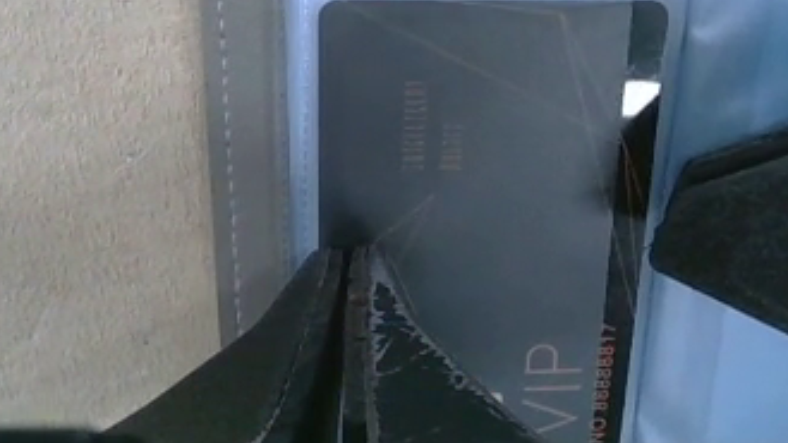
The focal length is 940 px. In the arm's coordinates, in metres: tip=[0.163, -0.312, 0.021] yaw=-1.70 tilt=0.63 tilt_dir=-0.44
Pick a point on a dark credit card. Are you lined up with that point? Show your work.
Dark credit card: pixel (477, 156)
Where the gripper would land, going straight down: (334, 241)
Error right in the picture ~ 0.021 m
Error up in the picture ~ 0.016 m
Picture right, in the arm's axes = (cos(yaw), sin(yaw)) = (cos(-1.70), sin(-1.70)) = (-0.129, -0.992)
Picture up, in the arm's axes = (-sin(yaw), cos(yaw)) = (0.992, -0.129)
Move = error right * picture right + error up * picture up = 0.021 * (-0.129, -0.992) + 0.016 * (0.992, -0.129) = (0.013, -0.023) m
Target = tip + move = (0.163, -0.312) + (0.013, -0.023) = (0.176, -0.335) m
Length of the move = sqrt(0.013**2 + (-0.023)**2) = 0.026 m
Lined up (within 0.02 m)? 0.026 >= 0.02, so no
